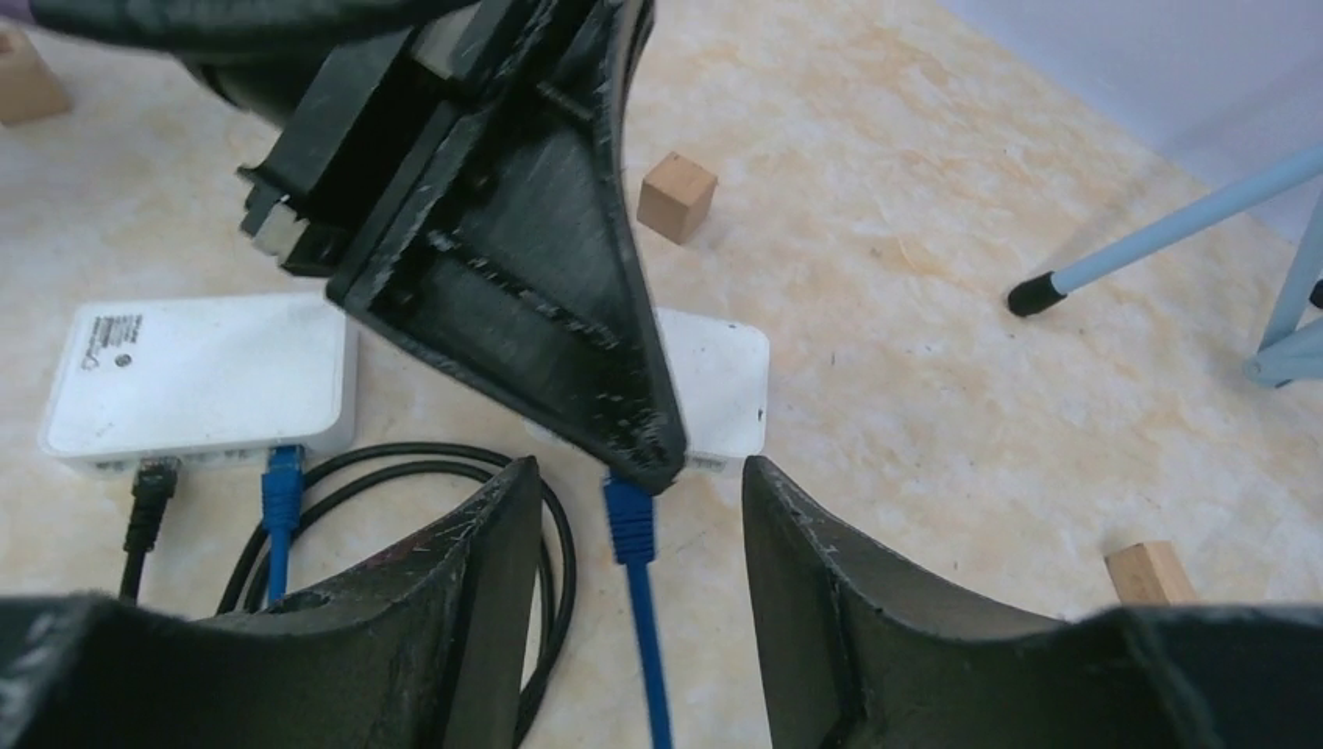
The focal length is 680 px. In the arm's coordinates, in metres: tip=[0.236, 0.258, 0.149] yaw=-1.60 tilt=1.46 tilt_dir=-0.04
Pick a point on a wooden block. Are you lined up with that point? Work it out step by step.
Wooden block: at (1145, 570)
Where the gripper would land if lowered straight down: (641, 479)
Gap right in the image ≈ 0.235 m
Gap up in the image ≈ 0.027 m, ignoring height (the point only appears below the landing spot because of the viewpoint)
Image right, in the arm's axes = (cos(yaw), sin(yaw)) = (cos(-1.60), sin(-1.60)) = (-0.029, -1.000)
Image up, in the arm's axes = (-sin(yaw), cos(yaw)) = (1.000, -0.029)
Move = gap right × image right + gap up × image up = 0.235 × (-0.029, -1.000) + 0.027 × (1.000, -0.029) = (0.020, -0.236) m
New position = tip + move = (0.236, 0.258) + (0.020, -0.236) = (0.256, 0.022) m
Distance to move = √(0.020² + (-0.236)²) = 0.237 m
Lined up (within 0.02 m)? 0.237 ≥ 0.02, so no
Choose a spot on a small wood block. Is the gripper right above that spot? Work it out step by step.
Small wood block: at (677, 194)
Where the gripper would land if lowered straight down: (641, 479)
Gap right in the image ≈ 0.027 m
Gap up in the image ≈ 0.205 m
Image right, in the arm's axes = (cos(yaw), sin(yaw)) = (cos(-1.60), sin(-1.60)) = (-0.029, -1.000)
Image up, in the arm's axes = (-sin(yaw), cos(yaw)) = (1.000, -0.029)
Move = gap right × image right + gap up × image up = 0.027 × (-0.029, -1.000) + 0.205 × (1.000, -0.029) = (0.204, -0.033) m
New position = tip + move = (0.236, 0.258) + (0.204, -0.033) = (0.440, 0.225) m
Distance to move = √(0.204² + (-0.033)²) = 0.207 m
Lined up (within 0.02 m)? 0.207 ≥ 0.02, so no
